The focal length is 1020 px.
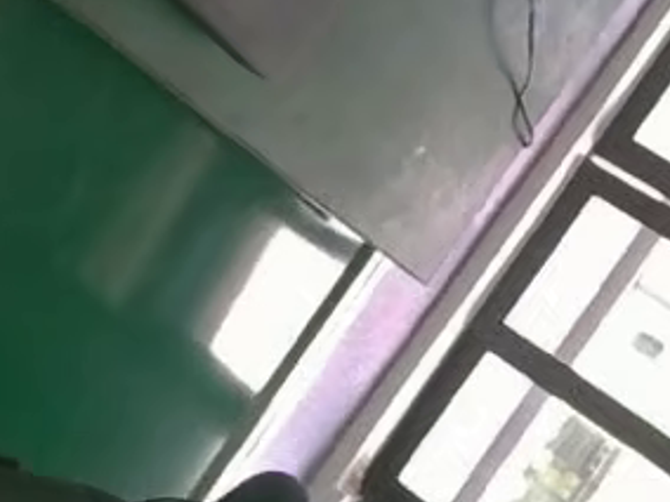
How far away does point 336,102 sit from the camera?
1.741ft

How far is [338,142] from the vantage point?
1.817 feet

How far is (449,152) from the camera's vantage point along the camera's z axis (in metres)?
0.654

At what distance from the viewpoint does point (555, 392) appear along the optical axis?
7.583ft

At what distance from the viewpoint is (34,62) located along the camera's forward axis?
1.330 ft

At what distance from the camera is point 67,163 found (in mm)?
448

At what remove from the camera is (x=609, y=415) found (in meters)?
2.247
